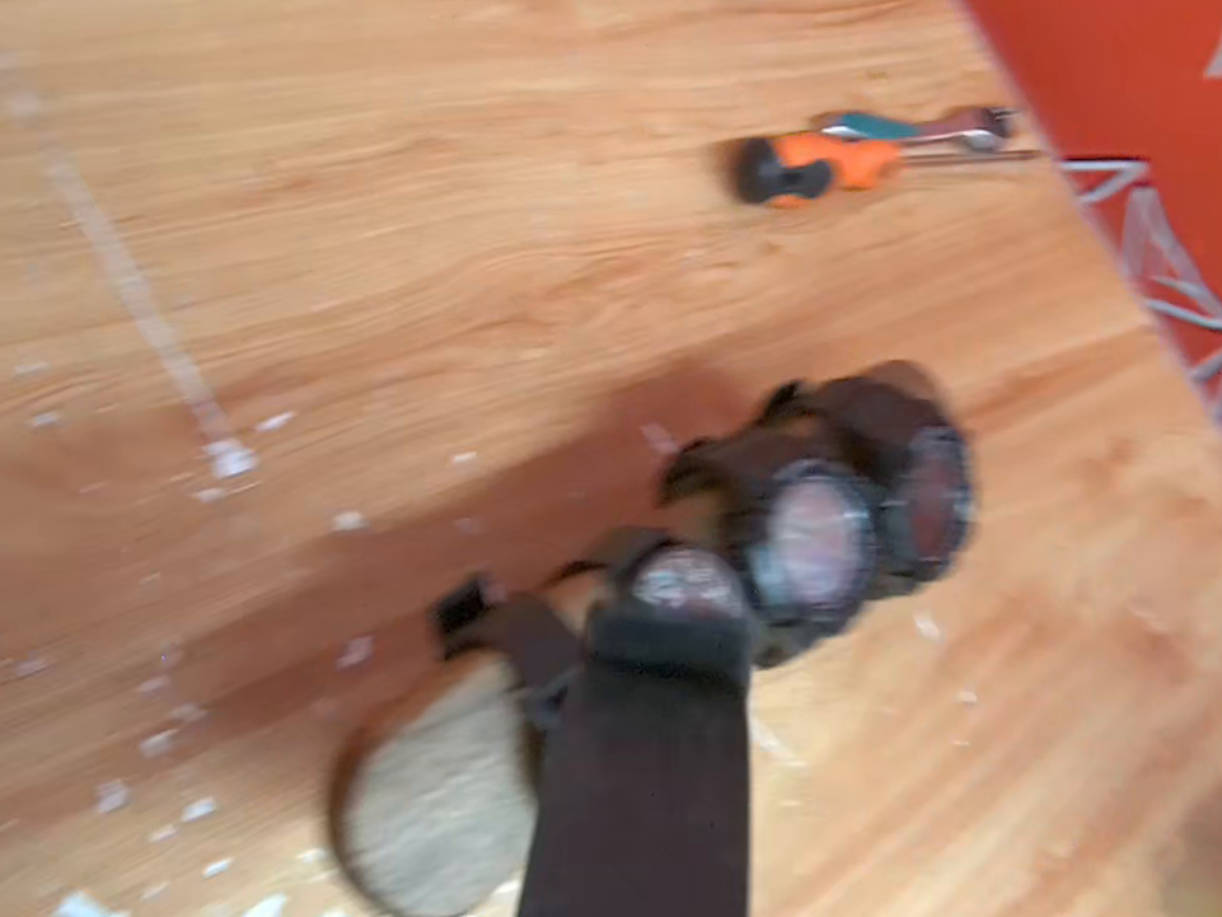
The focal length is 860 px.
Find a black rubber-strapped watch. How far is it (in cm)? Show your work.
Location: (800, 544)
Edges: (731, 436), (845, 626)
Size in the image = sqrt((845 - 731)^2 + (626 - 436)^2) = 222 px
Physical size ≈ 6.3 cm
Depth = focal length * physical size / size in the image = 860 * 6.3 / 222 = 24.4 cm
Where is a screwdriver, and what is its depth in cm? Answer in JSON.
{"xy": [851, 151], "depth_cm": 43.8}
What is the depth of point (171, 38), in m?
0.344
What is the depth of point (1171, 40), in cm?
56.5
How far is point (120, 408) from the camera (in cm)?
28.9
